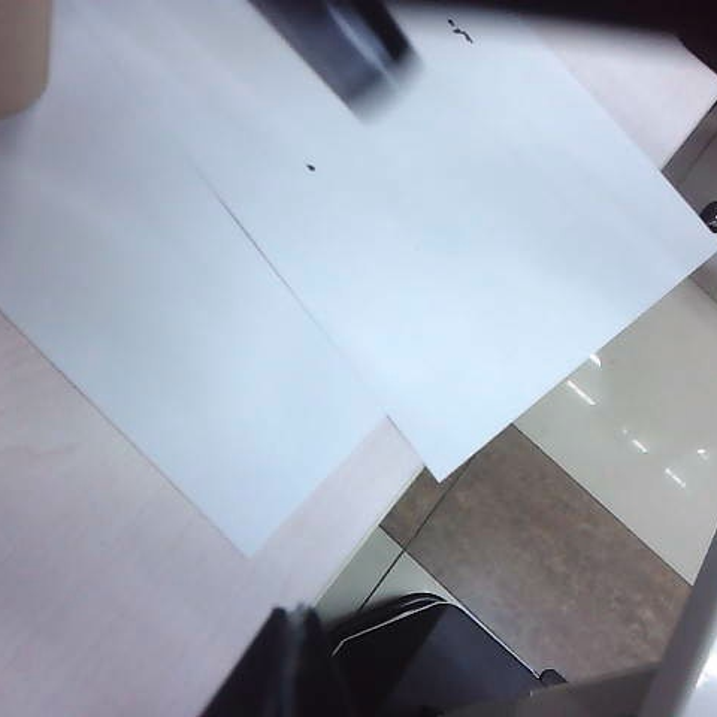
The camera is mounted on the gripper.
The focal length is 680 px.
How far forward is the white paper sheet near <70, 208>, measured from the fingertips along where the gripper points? ~159 mm.
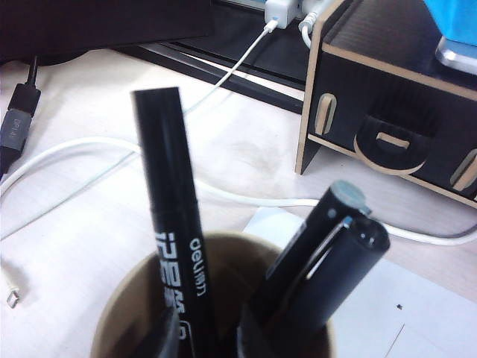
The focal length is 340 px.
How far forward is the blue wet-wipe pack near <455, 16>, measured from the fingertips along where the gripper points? ~104 mm.
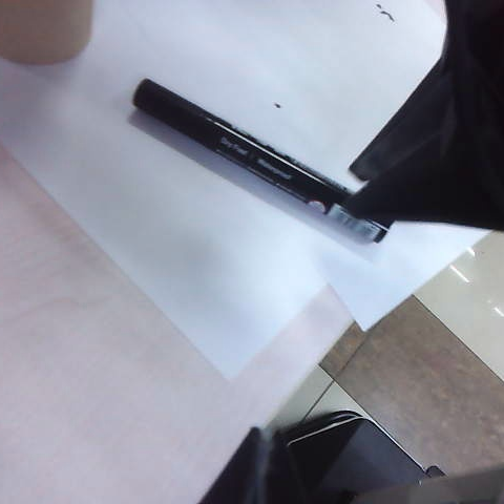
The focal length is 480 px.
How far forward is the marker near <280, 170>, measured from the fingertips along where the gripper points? ~158 mm.
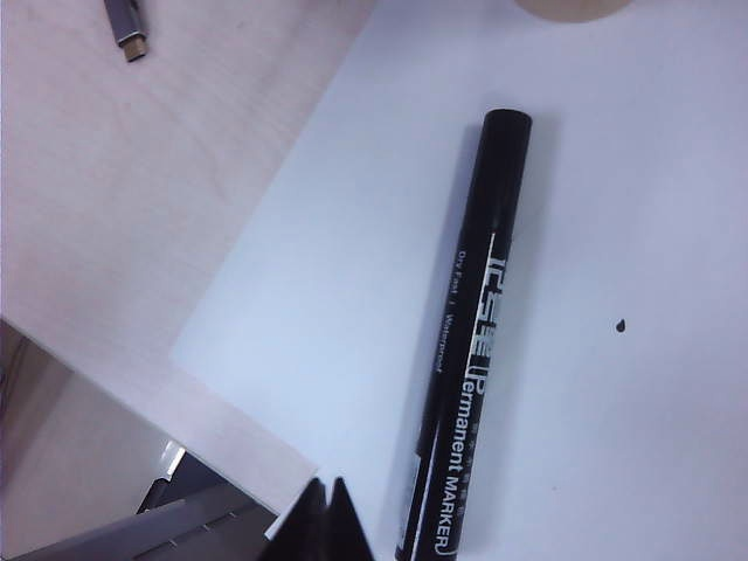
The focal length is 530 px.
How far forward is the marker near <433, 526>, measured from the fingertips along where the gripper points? ~31 mm.
